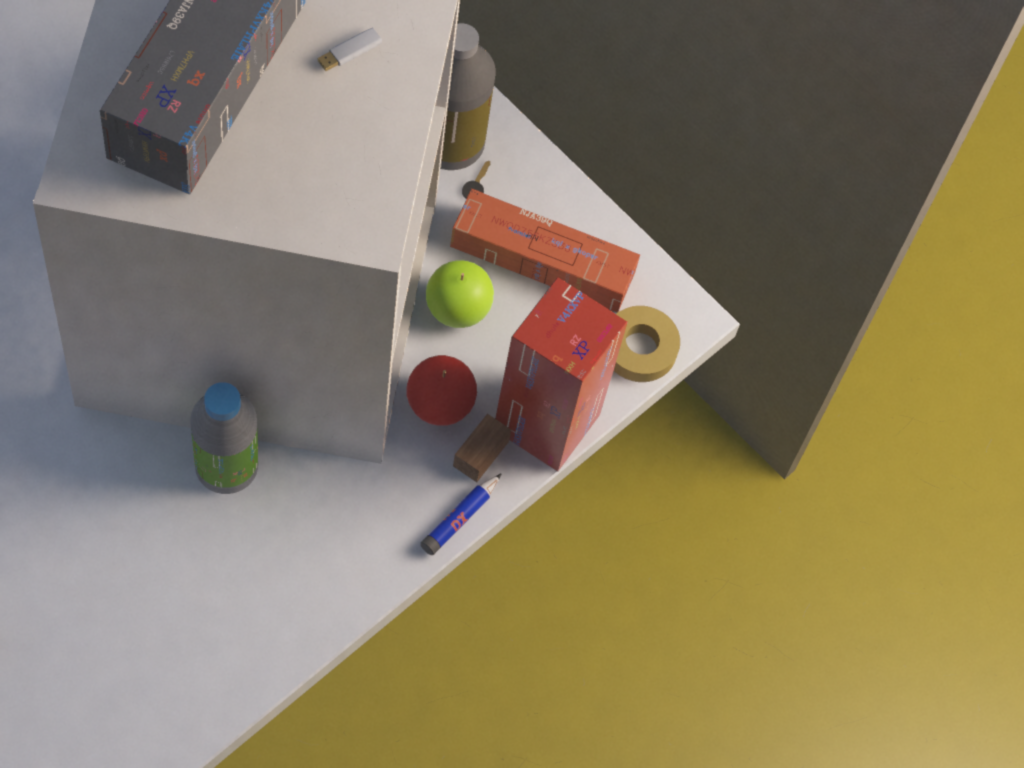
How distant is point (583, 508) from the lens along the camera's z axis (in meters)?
2.87

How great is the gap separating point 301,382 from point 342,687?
3.024 feet

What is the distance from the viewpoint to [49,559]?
1.96m

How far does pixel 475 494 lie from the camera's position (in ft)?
6.56

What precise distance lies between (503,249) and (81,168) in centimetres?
49.9

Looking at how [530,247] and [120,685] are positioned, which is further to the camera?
[530,247]

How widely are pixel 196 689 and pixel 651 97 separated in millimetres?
977

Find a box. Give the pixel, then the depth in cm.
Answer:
(558, 372), 187.6 cm

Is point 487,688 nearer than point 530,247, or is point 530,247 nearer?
point 530,247

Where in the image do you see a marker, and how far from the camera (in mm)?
(458,516), 1990 mm

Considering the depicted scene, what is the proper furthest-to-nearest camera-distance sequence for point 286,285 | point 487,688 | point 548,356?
point 487,688
point 548,356
point 286,285

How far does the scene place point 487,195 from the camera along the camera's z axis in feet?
6.92

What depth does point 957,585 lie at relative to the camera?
2871 millimetres

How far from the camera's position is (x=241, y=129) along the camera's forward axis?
5.702 feet

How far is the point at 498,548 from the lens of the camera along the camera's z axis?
283.7cm

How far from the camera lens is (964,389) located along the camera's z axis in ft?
9.82

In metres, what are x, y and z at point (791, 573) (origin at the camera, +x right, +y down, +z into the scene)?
(0.357, 0.242, 2.858)

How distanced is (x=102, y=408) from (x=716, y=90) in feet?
2.65

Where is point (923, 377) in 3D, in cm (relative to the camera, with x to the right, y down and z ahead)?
(55.1, -0.9, 299.7)
